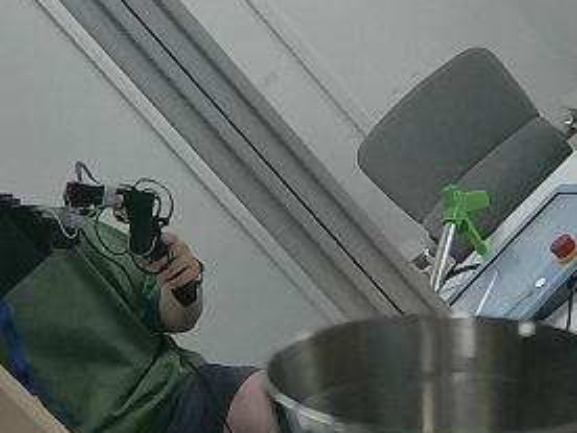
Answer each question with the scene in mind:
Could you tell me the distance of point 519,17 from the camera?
2.813m

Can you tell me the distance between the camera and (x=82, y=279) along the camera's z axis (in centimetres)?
170.7

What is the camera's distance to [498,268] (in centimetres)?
124.9

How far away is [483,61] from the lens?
235.9cm

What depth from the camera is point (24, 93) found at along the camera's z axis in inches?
100.24

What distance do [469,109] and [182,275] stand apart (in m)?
1.104

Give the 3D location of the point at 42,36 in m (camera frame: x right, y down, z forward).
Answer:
(-0.628, -0.463, 2.553)

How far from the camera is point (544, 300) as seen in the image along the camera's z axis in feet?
3.461

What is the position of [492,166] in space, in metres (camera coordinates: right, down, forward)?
(0.500, -0.123, 2.356)

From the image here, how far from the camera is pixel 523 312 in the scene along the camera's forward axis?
3.519ft

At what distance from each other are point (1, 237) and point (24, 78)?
136.4cm

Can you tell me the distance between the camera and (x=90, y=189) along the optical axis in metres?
1.337

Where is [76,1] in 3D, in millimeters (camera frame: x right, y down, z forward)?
(-144, -147, 675)

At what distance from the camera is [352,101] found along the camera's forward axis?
271.5cm
